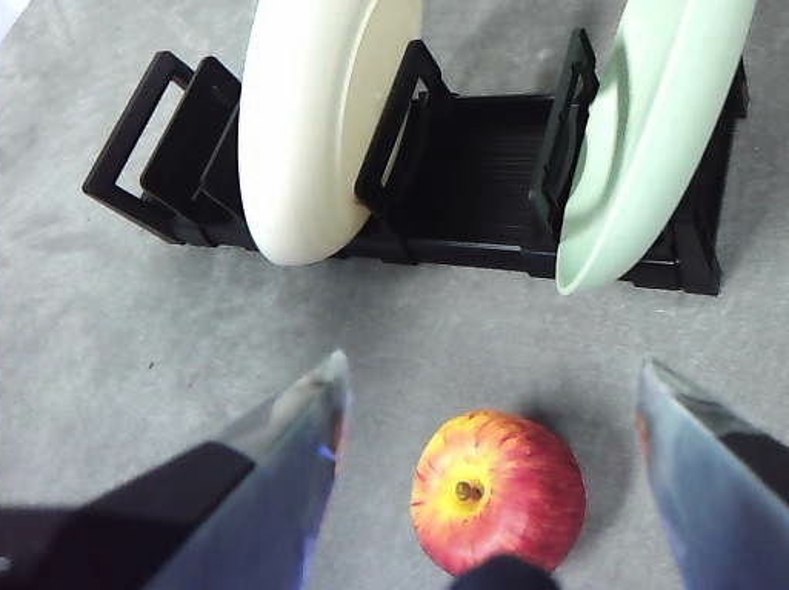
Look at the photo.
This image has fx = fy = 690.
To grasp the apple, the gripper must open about 7.2 centimetres.
